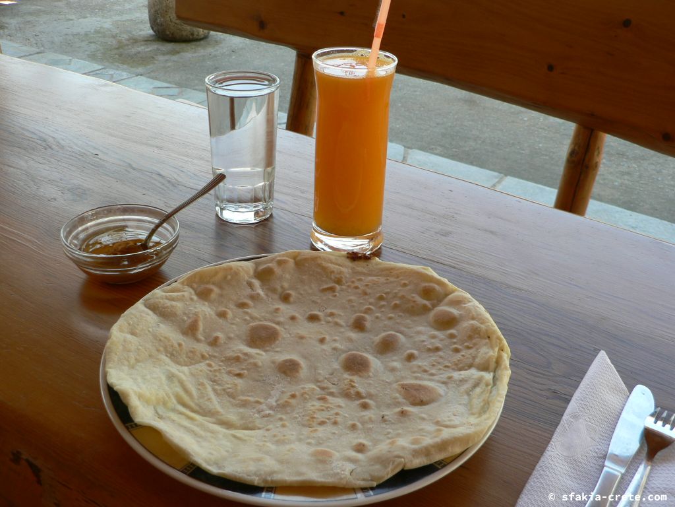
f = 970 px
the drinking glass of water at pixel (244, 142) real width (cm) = 5.1
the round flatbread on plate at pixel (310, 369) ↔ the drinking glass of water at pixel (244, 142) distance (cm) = 23.2
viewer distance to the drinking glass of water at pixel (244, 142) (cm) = 75.5
